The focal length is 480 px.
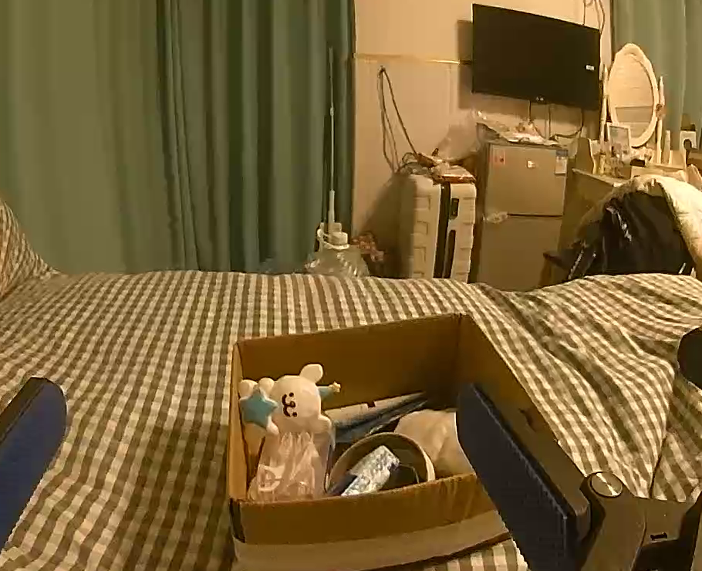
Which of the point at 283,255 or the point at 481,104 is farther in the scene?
the point at 283,255

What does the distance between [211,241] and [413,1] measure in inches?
62.18

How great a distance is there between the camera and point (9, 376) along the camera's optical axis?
1.371 feet

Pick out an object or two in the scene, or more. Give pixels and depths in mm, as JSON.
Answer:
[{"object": "checked bedspread", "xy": [140, 338], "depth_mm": 564}, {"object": "white plush toy", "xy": [298, 403], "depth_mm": 351}]

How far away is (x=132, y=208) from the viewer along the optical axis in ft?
5.676

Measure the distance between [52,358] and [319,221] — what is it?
1.936 metres

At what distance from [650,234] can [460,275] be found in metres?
0.894

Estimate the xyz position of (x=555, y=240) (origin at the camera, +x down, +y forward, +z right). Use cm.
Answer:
(-18.4, 200.6, 93.1)

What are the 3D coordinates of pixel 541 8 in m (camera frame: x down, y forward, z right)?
(-1.338, 1.969, 1.034)

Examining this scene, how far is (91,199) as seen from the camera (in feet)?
4.436

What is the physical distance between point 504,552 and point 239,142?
2167 mm

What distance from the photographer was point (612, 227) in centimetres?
129.6

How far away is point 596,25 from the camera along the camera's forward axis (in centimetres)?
200.4

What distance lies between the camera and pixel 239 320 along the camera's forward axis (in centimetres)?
62.1

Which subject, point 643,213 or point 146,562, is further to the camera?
point 643,213

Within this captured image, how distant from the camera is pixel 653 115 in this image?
208.2 cm

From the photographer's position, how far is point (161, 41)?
190.8cm

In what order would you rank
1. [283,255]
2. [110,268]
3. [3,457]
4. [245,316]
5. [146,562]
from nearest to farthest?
[3,457], [146,562], [245,316], [110,268], [283,255]
